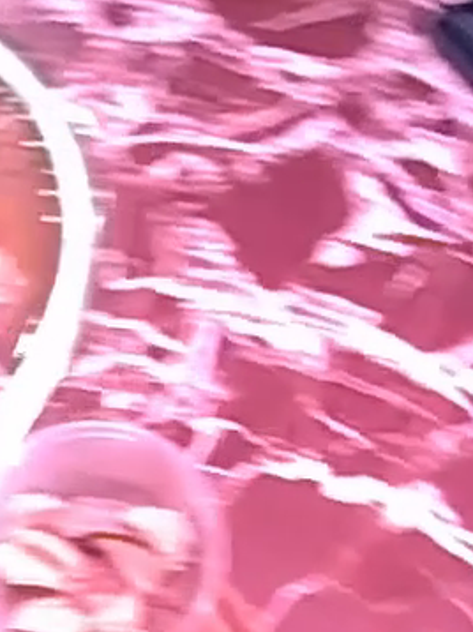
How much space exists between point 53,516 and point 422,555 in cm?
20.3

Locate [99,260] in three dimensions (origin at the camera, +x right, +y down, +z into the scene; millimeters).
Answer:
(-85, -34, 769)

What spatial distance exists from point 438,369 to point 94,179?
0.26 m

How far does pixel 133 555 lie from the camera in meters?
0.64

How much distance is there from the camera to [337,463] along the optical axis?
2.256 feet

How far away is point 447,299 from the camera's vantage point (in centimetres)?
73.2

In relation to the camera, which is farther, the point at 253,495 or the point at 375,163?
the point at 375,163

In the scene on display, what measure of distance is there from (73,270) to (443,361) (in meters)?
0.24

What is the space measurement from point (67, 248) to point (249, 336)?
5.22 inches

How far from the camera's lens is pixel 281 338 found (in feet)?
2.40

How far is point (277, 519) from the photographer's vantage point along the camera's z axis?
0.68 metres

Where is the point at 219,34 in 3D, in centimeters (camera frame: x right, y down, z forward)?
(-1.1, -19.3, 85.4)

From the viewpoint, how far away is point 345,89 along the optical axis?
2.681 ft

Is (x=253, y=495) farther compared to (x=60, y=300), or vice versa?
(x=60, y=300)

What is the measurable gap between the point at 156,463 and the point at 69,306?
14.1cm

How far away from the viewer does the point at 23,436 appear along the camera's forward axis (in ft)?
2.35

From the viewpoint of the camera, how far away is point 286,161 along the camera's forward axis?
2.612 ft

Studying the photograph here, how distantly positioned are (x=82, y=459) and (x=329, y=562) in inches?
5.83

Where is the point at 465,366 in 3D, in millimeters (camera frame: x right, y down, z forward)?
(137, 30, 712)

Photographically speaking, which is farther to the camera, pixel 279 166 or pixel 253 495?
pixel 279 166

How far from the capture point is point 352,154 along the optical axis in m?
0.79
